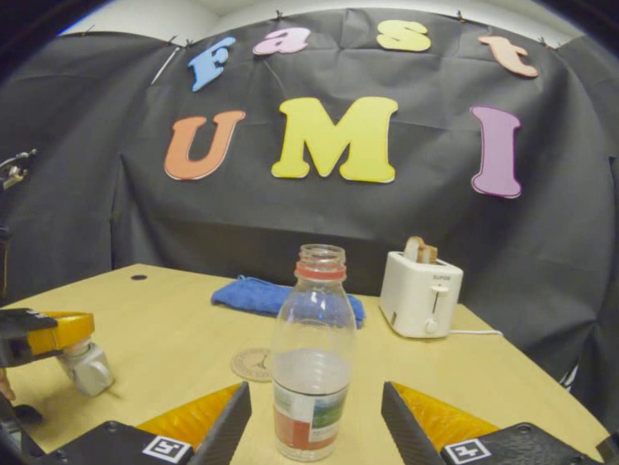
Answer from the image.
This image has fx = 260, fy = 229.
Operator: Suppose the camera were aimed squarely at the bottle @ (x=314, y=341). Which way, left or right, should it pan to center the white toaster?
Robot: right
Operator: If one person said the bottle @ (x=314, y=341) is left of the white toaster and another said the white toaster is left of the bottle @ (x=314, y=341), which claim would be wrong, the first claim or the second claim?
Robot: the second claim
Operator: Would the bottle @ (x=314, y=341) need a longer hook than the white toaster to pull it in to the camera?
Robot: no
